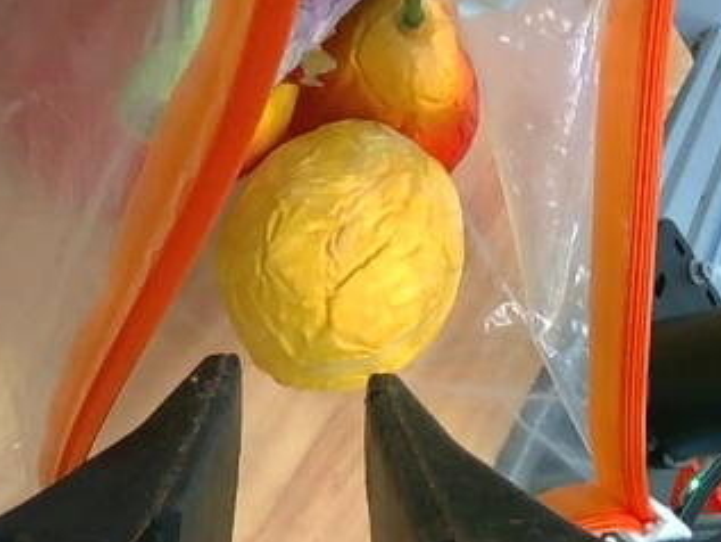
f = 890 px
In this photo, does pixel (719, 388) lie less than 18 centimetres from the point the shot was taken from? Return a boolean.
false
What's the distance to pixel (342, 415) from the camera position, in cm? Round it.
29
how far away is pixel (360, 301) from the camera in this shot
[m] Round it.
0.18
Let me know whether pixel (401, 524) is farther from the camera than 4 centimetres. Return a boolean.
true
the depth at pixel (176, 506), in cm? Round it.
9
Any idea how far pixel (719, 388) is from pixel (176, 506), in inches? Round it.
13
